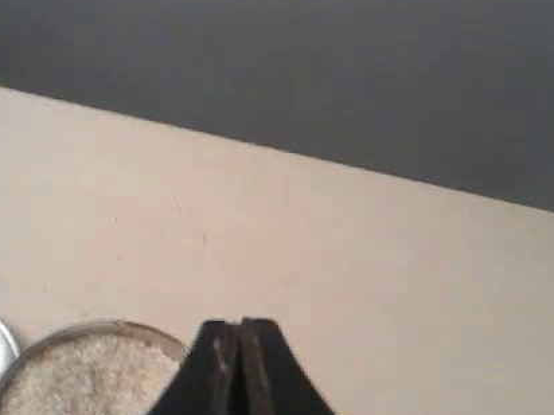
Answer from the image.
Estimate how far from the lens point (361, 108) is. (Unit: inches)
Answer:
Estimated at 39.8 inches.
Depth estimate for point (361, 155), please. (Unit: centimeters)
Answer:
Roughly 106.5 centimeters.
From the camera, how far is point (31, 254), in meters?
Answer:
It's about 0.577 meters away.
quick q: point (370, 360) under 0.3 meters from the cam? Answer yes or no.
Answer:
no
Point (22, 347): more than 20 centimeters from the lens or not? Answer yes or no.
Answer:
yes
